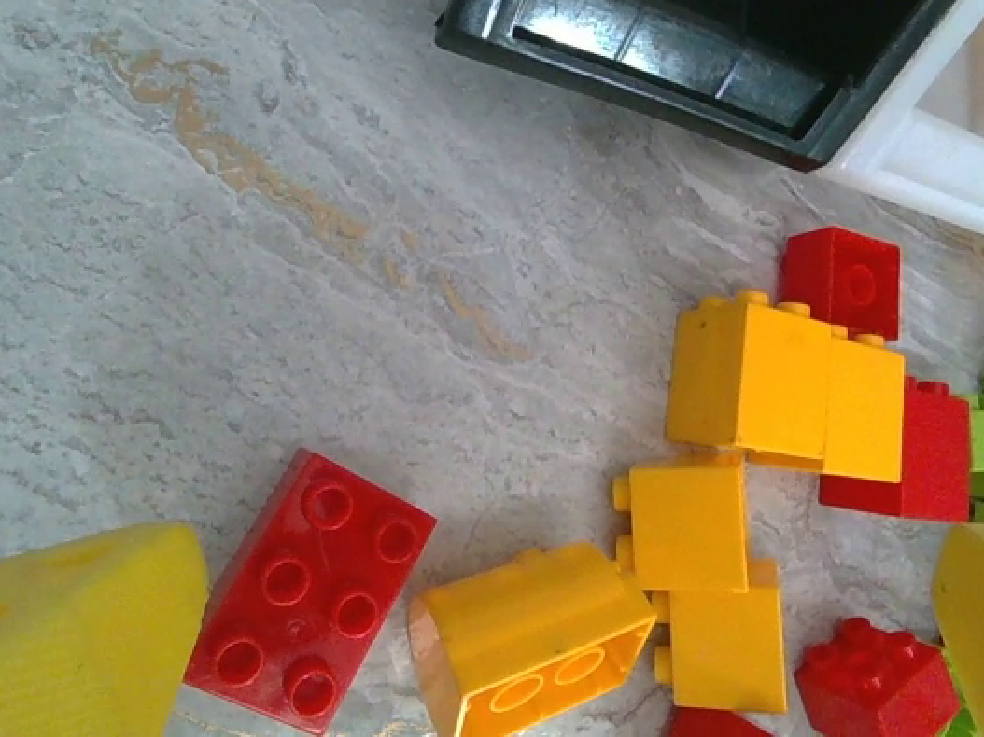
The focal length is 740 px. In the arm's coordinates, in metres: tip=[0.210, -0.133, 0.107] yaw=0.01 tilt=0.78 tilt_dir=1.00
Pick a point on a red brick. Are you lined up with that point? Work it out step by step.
Red brick: at (307, 584)
Going straight down, the gripper lands at: (401, 507)
Error right in the picture ≈ -0.019 m
Error up in the picture ≈ -0.014 m
Picture right, in the arm's axes = (cos(yaw), sin(yaw)) = (cos(0.01), sin(0.01)) = (1.000, 0.010)
Picture up, in the arm's axes = (-sin(yaw), cos(yaw)) = (-0.010, 1.000)
Move = error right × picture right + error up × picture up = -0.019 × (1.000, 0.010) + (-0.014) × (-0.010, 1.000) = (-0.019, -0.014) m
Target = tip + move = (0.210, -0.133) + (-0.019, -0.014) = (0.191, -0.147) m
Length of the move = √((-0.019)² + (-0.014)²) = 0.024 m
Lined up (within 0.02 m)? 0.024 ≥ 0.02, so no
